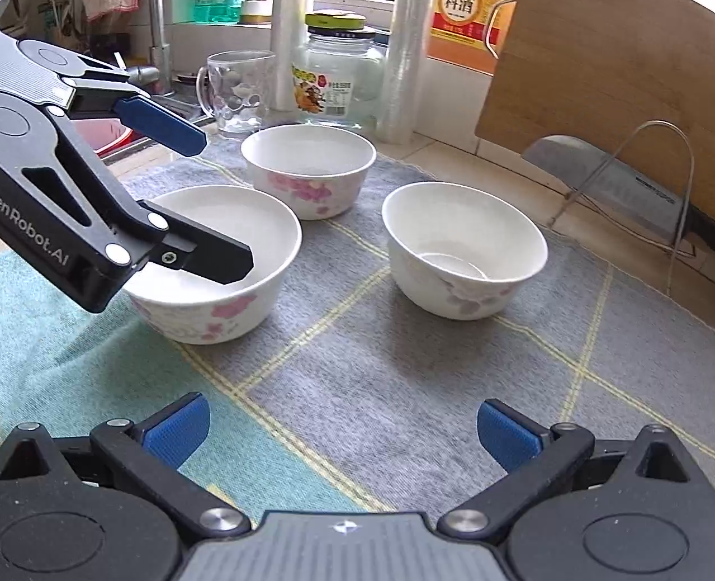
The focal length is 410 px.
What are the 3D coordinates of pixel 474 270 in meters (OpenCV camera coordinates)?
(0.087, -0.015, 0.301)

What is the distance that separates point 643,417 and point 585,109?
0.291m

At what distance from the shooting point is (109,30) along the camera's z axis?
725 millimetres

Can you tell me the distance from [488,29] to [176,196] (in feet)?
1.166

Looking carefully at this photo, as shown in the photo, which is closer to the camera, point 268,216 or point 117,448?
point 117,448

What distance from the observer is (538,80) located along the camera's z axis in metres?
0.355

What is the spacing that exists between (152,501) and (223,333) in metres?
0.156

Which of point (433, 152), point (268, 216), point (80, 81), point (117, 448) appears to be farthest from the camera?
point (433, 152)

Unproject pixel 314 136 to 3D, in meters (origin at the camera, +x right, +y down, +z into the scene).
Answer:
(-0.039, -0.143, 0.368)

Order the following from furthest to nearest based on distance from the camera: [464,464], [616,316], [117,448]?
1. [616,316]
2. [464,464]
3. [117,448]

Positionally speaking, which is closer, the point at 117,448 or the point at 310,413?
the point at 117,448

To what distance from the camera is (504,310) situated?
285 millimetres

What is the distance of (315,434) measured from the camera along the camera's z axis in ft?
0.659

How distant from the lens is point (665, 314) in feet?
1.019

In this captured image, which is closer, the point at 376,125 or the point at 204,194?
the point at 204,194

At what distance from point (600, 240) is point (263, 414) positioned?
38.1cm

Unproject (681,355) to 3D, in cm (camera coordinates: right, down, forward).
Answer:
(27.7, 5.3, 27.2)

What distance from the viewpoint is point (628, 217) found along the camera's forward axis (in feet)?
1.150

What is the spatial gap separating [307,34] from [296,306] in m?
0.387

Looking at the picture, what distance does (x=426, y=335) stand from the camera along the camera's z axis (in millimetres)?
261

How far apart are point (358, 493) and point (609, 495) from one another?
0.147 meters

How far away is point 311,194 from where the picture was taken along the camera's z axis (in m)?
0.302

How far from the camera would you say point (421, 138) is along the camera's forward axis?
1.710 feet
